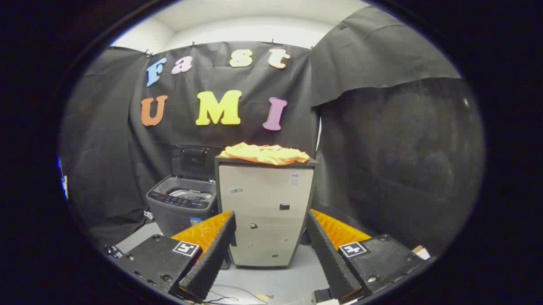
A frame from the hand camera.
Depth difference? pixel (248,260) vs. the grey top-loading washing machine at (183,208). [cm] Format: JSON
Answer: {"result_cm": 12.9}
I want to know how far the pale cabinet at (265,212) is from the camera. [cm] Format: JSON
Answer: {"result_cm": 54.1}
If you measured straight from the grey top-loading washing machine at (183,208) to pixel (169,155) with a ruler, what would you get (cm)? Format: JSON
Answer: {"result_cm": 75.9}
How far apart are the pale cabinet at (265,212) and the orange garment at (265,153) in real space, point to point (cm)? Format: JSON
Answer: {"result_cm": 27.9}
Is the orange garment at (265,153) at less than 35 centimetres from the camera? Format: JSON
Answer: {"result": false}
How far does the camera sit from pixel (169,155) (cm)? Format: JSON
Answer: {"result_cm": 100.4}
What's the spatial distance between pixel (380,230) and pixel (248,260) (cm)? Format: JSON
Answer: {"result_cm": 75.7}
